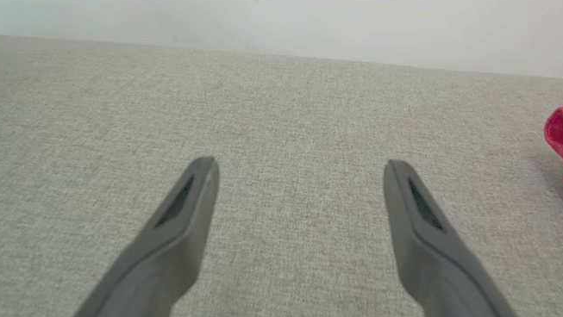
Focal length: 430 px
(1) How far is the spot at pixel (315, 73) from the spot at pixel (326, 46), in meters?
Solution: Straight line: 0.265m.
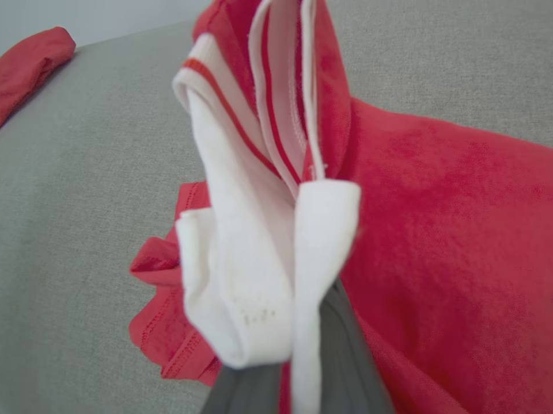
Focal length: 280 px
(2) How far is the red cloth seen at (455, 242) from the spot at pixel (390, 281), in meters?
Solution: Straight line: 0.039m.
